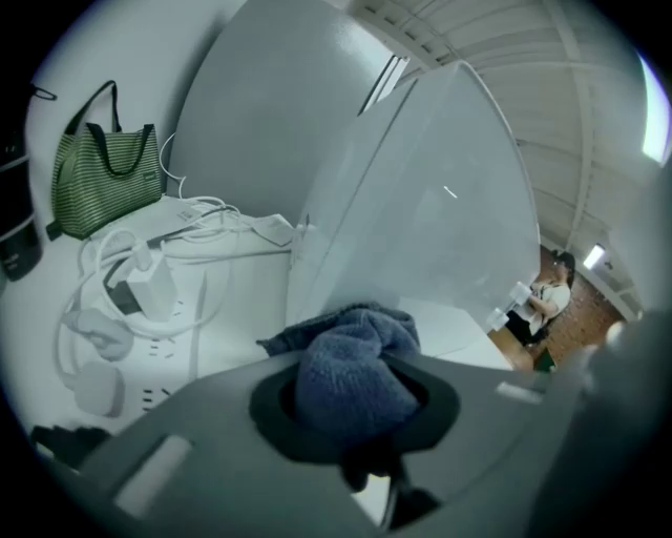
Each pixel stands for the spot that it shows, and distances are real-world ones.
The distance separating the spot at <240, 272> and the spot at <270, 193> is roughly 0.325 m.
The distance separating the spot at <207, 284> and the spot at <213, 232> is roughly 0.147 m.
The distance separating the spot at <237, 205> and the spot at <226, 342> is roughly 0.439 m.
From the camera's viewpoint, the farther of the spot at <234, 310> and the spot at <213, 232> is the spot at <213, 232>.
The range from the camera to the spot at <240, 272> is 0.226 m.
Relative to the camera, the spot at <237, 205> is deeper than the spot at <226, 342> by 0.281 m.
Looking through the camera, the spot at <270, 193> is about 0.439 m away.
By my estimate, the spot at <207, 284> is 0.177 m from the camera.
